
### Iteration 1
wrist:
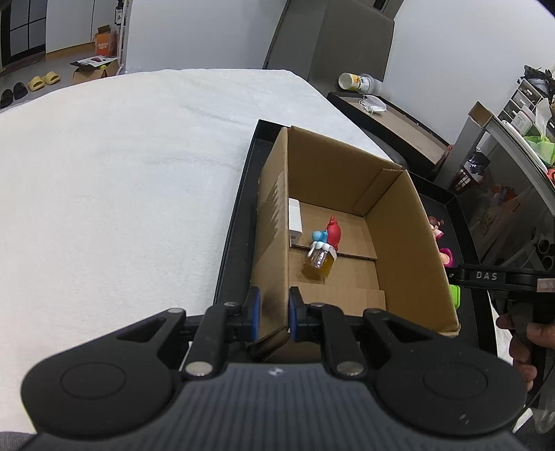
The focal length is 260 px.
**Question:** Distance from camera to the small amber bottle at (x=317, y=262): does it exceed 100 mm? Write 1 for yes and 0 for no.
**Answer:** 1

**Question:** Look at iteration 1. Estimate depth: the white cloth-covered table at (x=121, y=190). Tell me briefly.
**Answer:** Around 268 mm.


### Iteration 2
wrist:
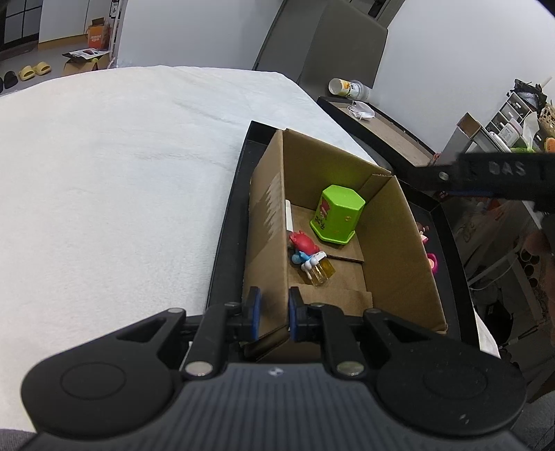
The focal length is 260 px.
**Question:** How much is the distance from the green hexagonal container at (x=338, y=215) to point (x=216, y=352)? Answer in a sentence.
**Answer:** It's about 239 mm.

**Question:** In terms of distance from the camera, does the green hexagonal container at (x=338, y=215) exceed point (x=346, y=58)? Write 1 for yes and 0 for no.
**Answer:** 0

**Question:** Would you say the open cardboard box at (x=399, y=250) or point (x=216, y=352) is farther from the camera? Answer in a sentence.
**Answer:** The open cardboard box at (x=399, y=250) is farther.

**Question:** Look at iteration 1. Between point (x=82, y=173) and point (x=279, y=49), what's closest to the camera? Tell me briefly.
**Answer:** Should be point (x=82, y=173).

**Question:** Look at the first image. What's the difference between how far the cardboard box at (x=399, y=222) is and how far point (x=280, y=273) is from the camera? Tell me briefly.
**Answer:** Around 122 mm, I think.

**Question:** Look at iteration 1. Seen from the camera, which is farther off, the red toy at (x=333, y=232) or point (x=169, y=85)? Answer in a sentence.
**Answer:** It's point (x=169, y=85).

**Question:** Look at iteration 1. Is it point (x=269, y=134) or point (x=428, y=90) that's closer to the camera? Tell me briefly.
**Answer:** Point (x=269, y=134), by the look of it.

